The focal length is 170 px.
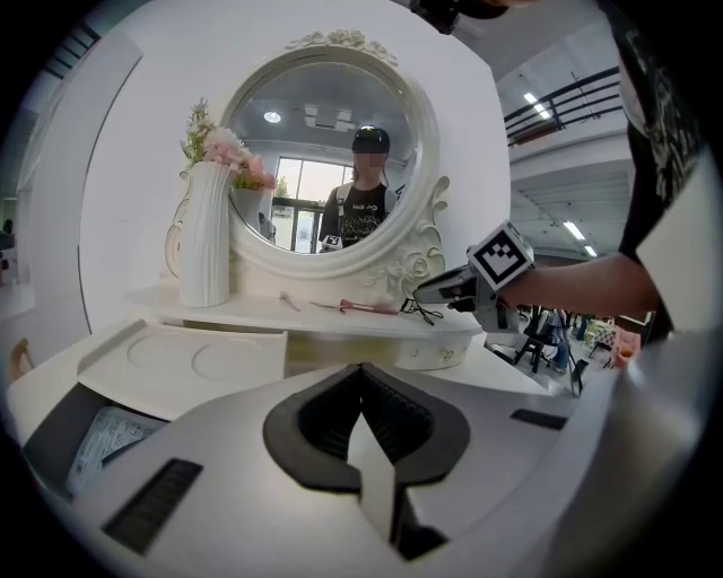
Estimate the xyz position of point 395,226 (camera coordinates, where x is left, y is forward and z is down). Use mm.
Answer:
(-74, 341, -123)

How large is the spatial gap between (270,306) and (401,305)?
267mm

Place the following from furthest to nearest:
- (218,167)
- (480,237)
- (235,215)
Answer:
1. (480,237)
2. (235,215)
3. (218,167)

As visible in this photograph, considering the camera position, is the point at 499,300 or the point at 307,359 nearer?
the point at 499,300

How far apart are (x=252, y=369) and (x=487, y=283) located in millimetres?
302

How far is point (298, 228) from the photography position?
1.230ft

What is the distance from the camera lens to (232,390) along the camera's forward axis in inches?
4.54

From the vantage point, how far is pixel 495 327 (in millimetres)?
223

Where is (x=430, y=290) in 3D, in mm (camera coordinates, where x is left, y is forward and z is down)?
(-121, 280, 10)

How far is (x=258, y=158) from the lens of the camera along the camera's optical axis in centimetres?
24.3

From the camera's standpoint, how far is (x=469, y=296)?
241mm

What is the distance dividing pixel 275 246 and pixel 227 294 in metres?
0.131

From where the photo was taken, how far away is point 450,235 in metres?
0.397

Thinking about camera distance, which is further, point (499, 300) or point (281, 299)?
point (281, 299)

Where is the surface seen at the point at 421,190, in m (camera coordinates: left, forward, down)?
(-0.136, 0.335, -0.210)

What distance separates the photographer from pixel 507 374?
281 mm

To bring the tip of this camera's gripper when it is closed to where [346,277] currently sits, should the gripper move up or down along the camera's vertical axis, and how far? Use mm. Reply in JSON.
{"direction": "up", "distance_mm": 70}

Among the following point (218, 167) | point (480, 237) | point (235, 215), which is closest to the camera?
point (218, 167)

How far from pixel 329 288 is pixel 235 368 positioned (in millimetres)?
234

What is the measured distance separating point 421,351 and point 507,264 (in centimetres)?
20.0

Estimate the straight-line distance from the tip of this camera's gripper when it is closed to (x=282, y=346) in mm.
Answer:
136

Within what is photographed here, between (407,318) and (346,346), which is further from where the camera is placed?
(407,318)

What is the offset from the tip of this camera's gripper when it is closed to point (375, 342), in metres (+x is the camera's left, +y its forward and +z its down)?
(-0.019, 0.183, 0.049)

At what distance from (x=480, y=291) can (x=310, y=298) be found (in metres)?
0.310

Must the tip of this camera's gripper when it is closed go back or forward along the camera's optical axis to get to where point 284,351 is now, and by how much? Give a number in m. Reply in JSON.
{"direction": "forward", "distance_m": 0.073}

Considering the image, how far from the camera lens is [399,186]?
0.353 meters

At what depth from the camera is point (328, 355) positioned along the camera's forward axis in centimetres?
28.1
